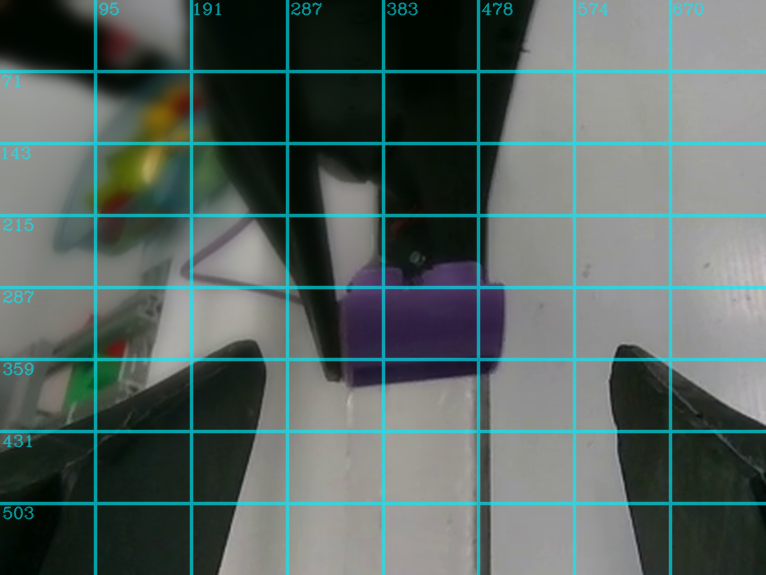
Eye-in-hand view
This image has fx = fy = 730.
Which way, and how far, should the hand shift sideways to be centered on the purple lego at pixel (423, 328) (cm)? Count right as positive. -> -0.2
